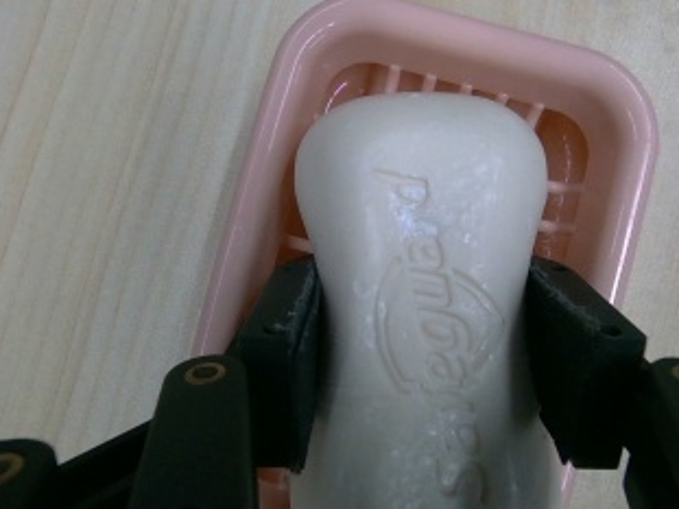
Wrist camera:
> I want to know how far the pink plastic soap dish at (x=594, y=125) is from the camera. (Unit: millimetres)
103
